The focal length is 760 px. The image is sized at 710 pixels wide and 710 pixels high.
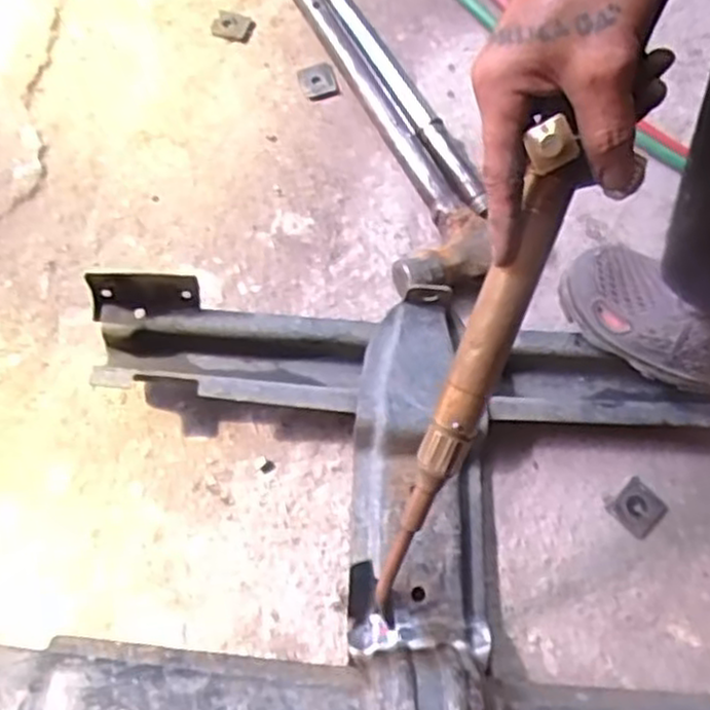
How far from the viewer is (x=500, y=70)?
0.347 meters

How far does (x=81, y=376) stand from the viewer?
0.589 metres

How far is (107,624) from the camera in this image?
52.2 centimetres

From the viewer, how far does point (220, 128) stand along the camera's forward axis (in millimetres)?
680

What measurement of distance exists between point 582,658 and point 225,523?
265mm

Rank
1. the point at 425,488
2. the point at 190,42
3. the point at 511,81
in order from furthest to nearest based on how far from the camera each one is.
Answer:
1. the point at 190,42
2. the point at 425,488
3. the point at 511,81

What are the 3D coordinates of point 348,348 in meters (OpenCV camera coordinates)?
(-0.005, -0.005, 0.568)

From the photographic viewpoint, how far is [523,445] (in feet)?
1.885

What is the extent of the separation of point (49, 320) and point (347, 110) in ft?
1.040

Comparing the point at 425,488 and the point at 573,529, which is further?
the point at 573,529

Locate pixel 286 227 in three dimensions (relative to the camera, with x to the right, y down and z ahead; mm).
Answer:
(-59, -108, 645)

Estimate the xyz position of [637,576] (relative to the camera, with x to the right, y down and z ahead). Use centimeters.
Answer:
(20.1, 15.8, 54.4)

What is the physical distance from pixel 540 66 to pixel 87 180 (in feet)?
1.459

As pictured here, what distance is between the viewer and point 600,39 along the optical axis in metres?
0.328

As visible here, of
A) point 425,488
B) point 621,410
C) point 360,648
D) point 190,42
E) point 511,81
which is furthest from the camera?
point 190,42

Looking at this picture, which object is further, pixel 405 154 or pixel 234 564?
pixel 405 154

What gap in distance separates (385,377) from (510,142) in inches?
8.70

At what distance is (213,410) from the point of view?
57.5 centimetres

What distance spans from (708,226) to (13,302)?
51.2 centimetres

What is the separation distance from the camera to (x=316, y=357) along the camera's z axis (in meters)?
0.573

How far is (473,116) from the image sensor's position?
70.2cm

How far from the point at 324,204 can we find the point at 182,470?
0.836 ft

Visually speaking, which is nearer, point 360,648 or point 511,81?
point 511,81
